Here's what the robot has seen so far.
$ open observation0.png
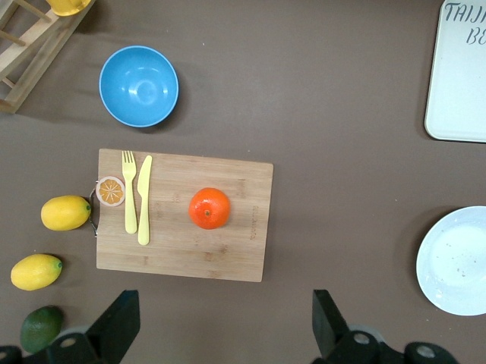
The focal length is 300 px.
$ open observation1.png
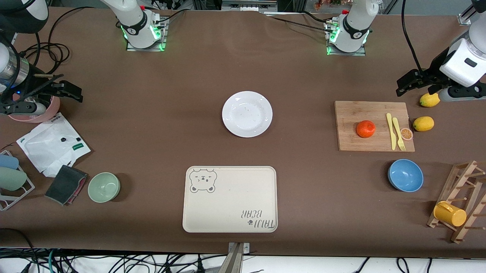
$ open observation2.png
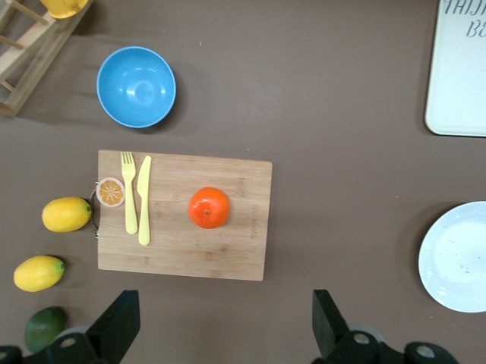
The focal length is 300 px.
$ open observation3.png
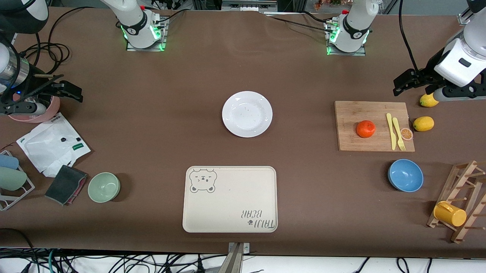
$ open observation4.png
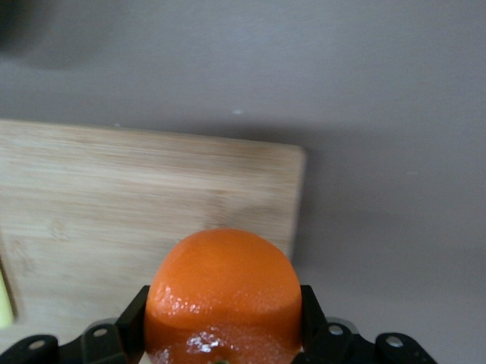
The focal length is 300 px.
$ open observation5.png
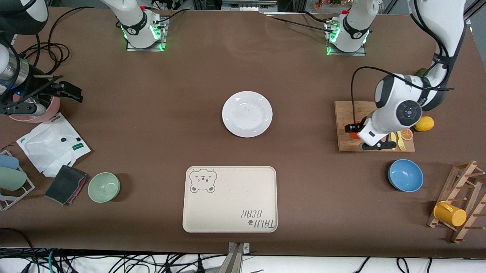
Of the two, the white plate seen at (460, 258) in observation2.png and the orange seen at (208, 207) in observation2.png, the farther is the white plate.
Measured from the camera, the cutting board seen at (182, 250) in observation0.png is 0.58 meters away.
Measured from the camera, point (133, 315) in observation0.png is 0.14 meters away.
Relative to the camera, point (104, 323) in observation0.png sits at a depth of 0.12 meters.
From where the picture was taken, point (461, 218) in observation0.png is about 0.58 meters away.
